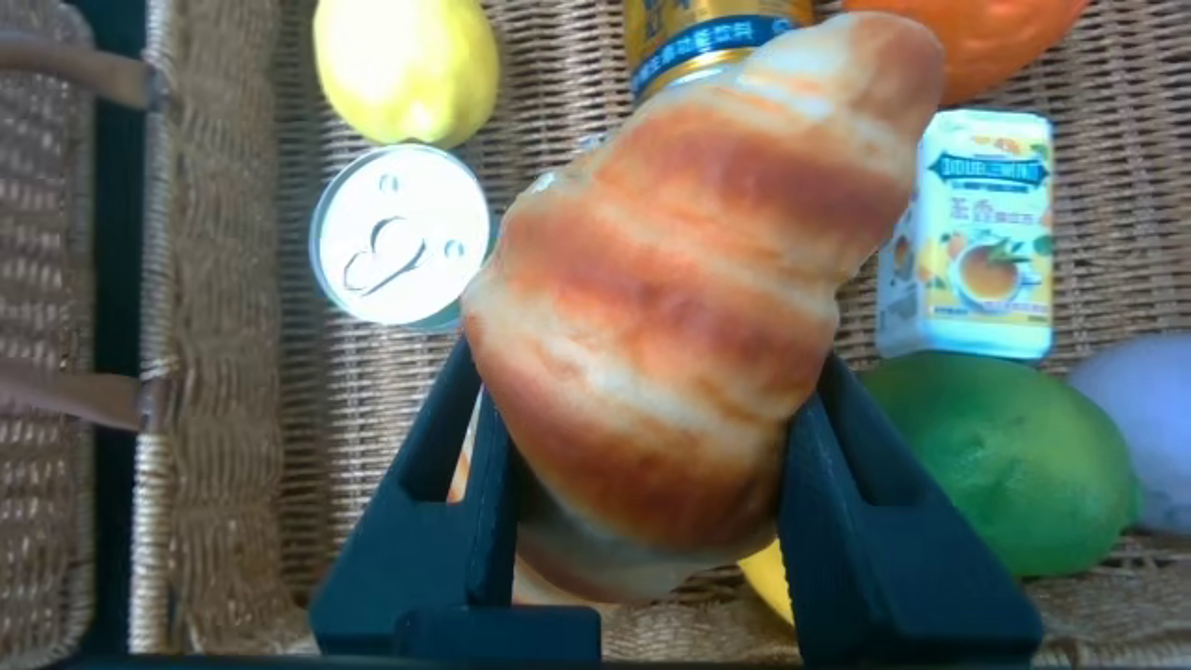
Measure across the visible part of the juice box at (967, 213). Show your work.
Real span ≈ 8.0 cm
Opposite edges: (963, 353), (970, 111)
Apparent span = √((970 - 963)² + (353 - 111)²) = 242 px
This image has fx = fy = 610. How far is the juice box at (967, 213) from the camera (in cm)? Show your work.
Distance = focal length · real span / apparent span = 610 · 8.0 / 242 = 20.2 cm
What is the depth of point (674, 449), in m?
0.085
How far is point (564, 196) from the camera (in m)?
0.093
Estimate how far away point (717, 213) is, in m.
0.085
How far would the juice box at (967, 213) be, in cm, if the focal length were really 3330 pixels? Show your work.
Distance = focal length · real span / apparent span = 3330 · 8.0 / 242 = 110.1 cm
